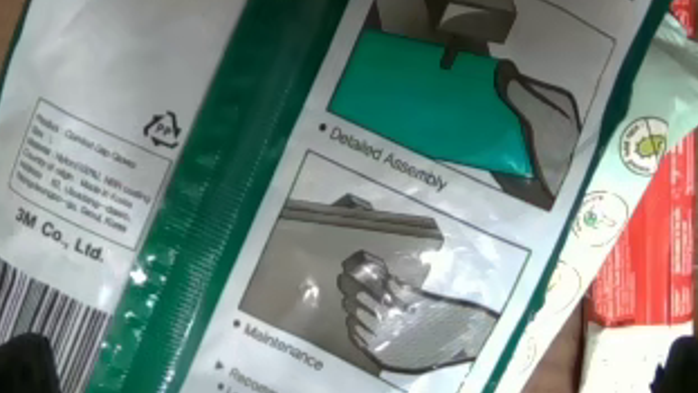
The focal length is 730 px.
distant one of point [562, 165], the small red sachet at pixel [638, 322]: small red sachet at pixel [638, 322]
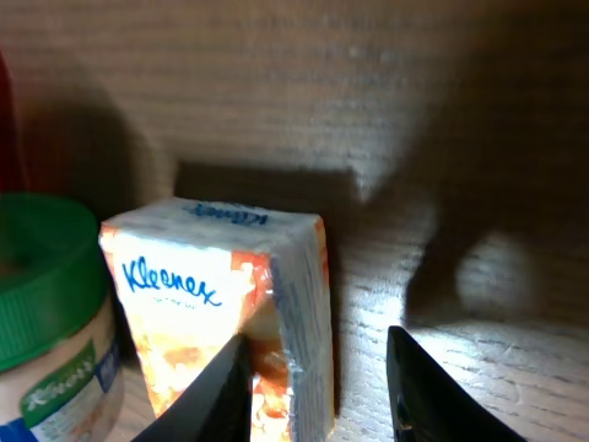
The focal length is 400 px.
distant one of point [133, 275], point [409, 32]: point [133, 275]
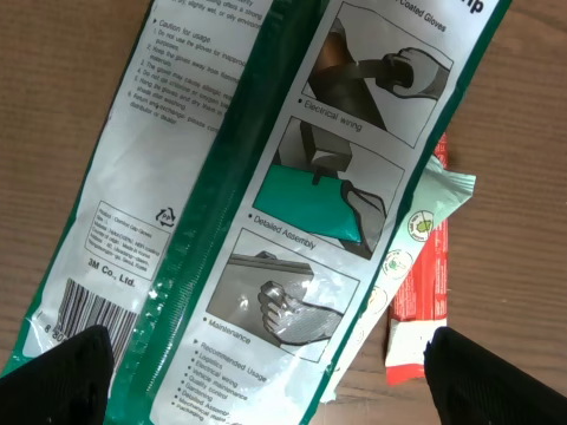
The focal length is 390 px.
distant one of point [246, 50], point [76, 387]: point [246, 50]
